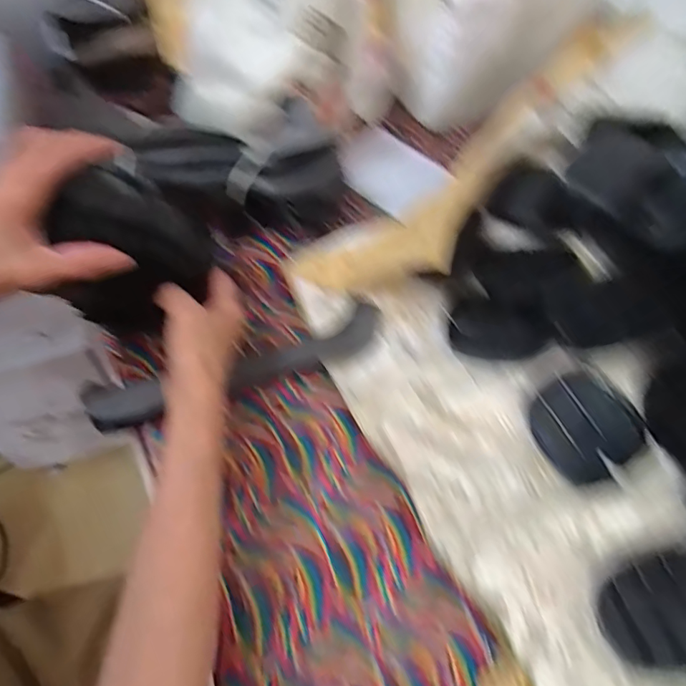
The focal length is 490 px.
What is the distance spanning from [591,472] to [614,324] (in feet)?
0.457

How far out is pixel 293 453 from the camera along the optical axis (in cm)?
44.1

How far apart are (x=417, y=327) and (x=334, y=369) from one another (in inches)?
4.10

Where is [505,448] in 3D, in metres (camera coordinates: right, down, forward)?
(0.151, 0.098, 0.457)

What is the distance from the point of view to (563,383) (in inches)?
18.82

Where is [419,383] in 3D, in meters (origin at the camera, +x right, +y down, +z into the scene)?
(0.076, 0.040, 0.488)

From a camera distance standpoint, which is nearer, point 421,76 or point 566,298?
point 566,298

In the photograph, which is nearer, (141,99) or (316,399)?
(316,399)

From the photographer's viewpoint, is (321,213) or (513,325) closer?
(513,325)

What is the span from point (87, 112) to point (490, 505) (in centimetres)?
55.4

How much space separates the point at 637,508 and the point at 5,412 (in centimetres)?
95.6

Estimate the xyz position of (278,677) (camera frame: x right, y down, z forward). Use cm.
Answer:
(-4.5, 23.8, 34.9)

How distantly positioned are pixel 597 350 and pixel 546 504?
0.153 metres

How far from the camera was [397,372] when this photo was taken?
1.606 ft

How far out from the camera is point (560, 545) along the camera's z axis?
1.304 feet

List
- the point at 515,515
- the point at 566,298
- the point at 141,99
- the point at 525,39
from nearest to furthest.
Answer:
the point at 515,515
the point at 566,298
the point at 525,39
the point at 141,99

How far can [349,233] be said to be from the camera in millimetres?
566

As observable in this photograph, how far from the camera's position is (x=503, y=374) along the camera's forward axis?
49.7 centimetres

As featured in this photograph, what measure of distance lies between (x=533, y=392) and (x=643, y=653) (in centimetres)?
22.1

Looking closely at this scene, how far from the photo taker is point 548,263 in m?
0.539

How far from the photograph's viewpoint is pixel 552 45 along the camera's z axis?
68.6 centimetres

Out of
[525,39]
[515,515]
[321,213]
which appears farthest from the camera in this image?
[525,39]

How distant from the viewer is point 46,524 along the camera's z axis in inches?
43.54
